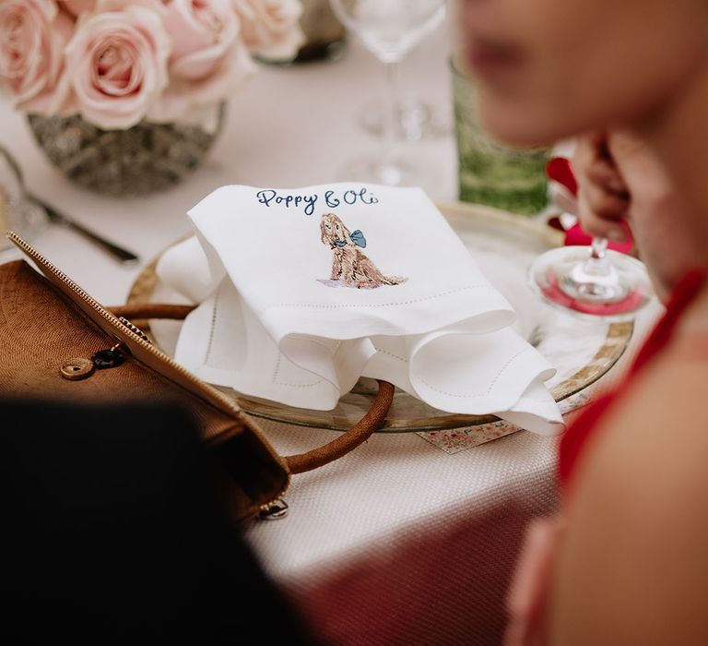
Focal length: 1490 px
(1) Which object has the greater depth, the green glass tumbler near (494, 159) or the leather strap near (301, 458)?
Solution: the green glass tumbler
(2) wondering how long the glass plate near (508, 276) is
Solution: about 11.2 inches
(3) Hey, which is nearer the camera, the silver mercury glass vase near (123, 153) or the glass plate near (508, 276)?
Solution: the glass plate
(4) What does the green glass tumbler near (494, 159) measure across?
Solution: about 2.7 inches
(5) How long do you think the green glass tumbler near (494, 159) is?
Solution: about 5.2 inches
